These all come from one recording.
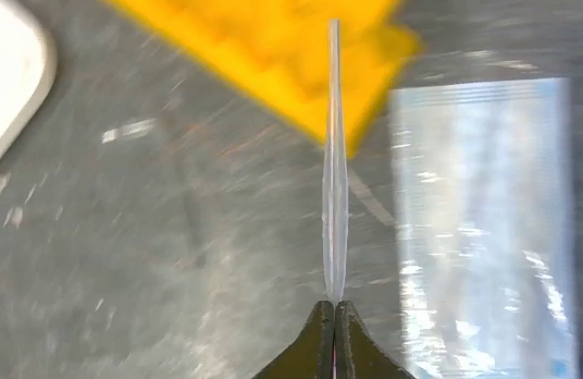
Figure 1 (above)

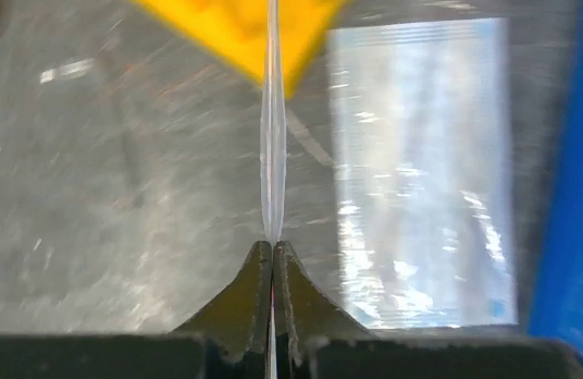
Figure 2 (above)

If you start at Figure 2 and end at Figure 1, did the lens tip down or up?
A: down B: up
B: up
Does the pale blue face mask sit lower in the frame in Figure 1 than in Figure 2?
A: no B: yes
B: yes
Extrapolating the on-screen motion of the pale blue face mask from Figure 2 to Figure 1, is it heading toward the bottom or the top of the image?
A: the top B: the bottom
B: the bottom
